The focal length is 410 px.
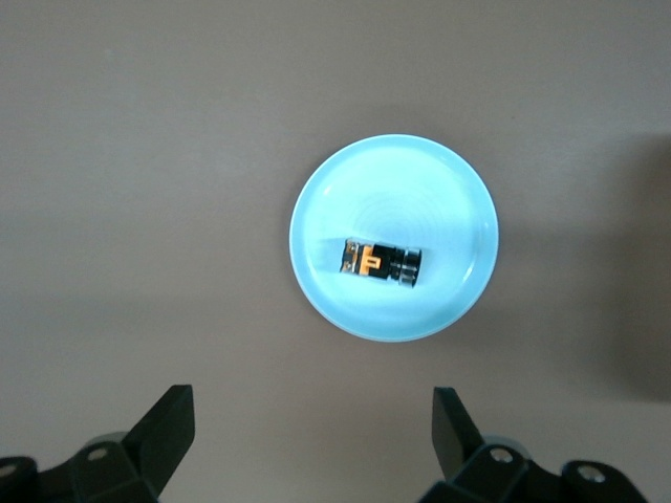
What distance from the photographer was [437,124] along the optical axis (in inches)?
14.41

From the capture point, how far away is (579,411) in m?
0.40

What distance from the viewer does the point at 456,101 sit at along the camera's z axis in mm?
363

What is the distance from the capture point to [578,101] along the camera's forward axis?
0.36m

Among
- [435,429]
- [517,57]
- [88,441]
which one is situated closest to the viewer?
[435,429]

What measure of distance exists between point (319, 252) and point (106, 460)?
28.5cm

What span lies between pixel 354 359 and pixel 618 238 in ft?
0.90

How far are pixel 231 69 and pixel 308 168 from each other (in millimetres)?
111

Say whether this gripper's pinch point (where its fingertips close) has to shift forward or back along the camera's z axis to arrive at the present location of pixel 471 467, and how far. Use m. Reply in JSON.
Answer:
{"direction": "back", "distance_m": 0.063}

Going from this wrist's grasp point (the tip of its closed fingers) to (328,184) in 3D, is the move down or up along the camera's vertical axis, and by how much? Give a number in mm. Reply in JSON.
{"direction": "up", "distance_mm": 126}

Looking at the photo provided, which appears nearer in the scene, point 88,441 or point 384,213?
point 384,213

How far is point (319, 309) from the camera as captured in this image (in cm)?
37.6

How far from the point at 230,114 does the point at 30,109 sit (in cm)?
18.5

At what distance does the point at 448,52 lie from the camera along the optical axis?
357 mm

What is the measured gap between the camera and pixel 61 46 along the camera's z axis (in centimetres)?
36.3

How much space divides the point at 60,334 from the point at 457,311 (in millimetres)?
391

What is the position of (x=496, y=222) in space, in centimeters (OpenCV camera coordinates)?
(14.0, -2.9, 35.9)

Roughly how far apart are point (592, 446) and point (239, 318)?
379 mm

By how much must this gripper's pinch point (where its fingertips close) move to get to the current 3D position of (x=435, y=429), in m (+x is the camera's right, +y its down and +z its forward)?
(0.046, 0.001, -0.017)

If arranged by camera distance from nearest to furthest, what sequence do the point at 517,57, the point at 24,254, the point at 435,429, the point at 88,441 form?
1. the point at 435,429
2. the point at 517,57
3. the point at 24,254
4. the point at 88,441

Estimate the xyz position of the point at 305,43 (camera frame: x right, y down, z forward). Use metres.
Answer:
(-0.029, -0.188, 0.358)

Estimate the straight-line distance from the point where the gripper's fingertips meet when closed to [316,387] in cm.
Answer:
25.1

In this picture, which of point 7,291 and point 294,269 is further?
point 7,291

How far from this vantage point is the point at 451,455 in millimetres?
126

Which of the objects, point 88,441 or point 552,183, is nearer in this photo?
point 552,183

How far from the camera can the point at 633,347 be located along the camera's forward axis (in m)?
0.39

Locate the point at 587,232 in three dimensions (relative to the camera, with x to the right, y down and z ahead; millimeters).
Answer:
(233, -22, 377)
